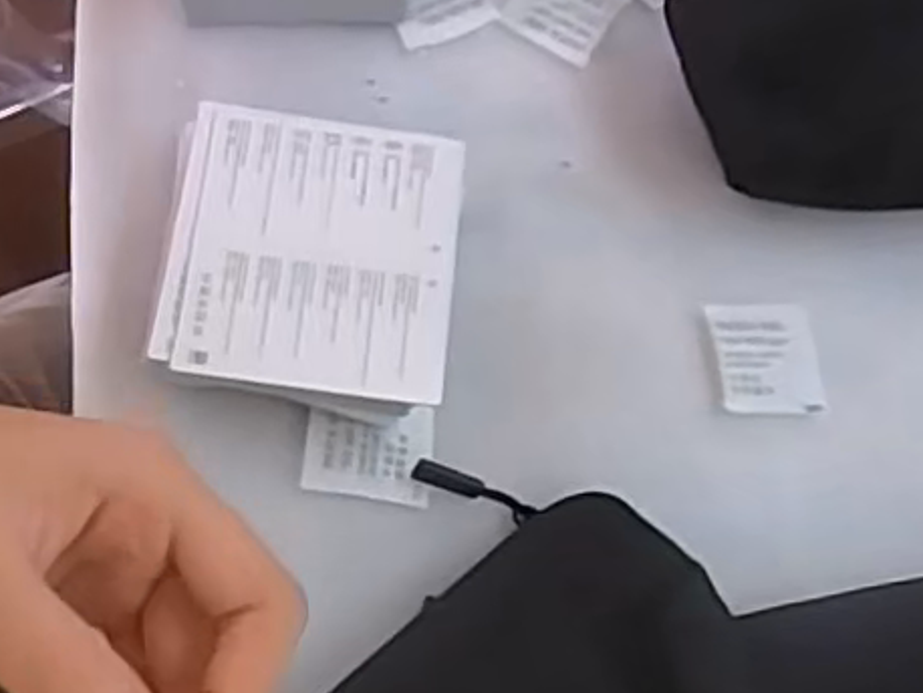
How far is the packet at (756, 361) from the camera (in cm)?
43.9
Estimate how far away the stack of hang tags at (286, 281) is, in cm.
43.4
